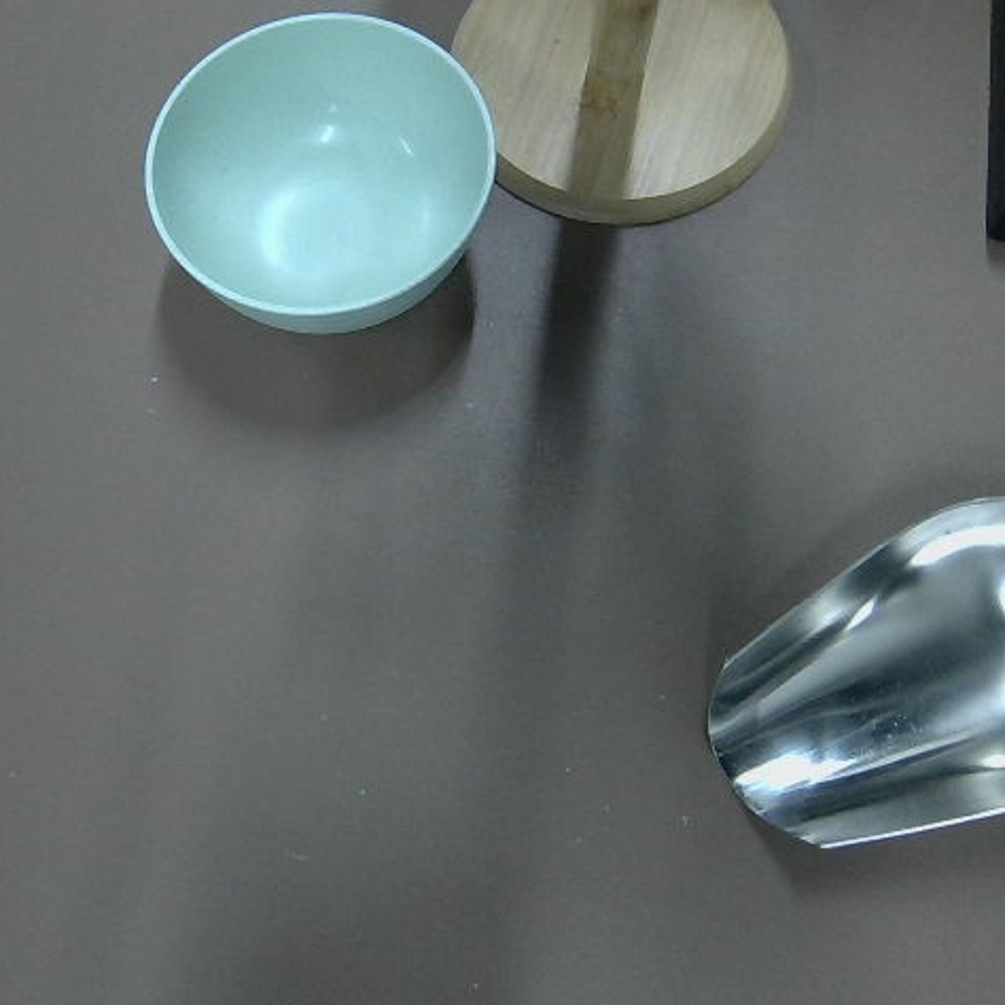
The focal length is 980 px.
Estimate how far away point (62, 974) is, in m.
0.35
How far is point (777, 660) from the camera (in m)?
0.35
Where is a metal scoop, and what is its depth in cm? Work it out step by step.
Location: (902, 704)
Edges: (875, 550), (938, 825)
Apparent span = sqrt((938 - 875)**2 + (825 - 550)**2) = 282 px
Actual span ~ 9.3 cm
Depth = focal length * actual span / apparent span = 980 * 9.3 / 282 = 32.3 cm
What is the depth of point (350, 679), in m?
0.37
